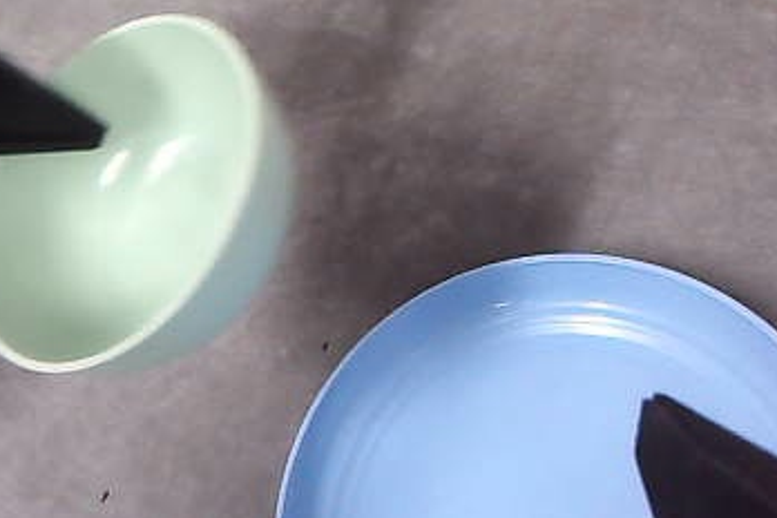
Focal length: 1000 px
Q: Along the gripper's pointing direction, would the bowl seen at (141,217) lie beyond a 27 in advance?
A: no
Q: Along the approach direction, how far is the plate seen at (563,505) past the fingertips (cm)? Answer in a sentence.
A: To be level with the plate seen at (563,505), the gripper must still advance 19 cm.
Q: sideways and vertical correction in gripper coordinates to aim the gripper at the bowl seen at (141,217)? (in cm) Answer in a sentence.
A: To center the bowl seen at (141,217) on the tool axis, the gripper moves 5 cm to the left and 9 cm down.
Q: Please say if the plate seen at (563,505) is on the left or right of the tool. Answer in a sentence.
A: Relative to the gripper, the plate seen at (563,505) is on the right.
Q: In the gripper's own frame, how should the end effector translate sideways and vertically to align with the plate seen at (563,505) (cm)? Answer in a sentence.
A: The in-plane displacement from the gripper axis to the plate seen at (563,505) amounts to 10 cm to the right and 16 cm down.
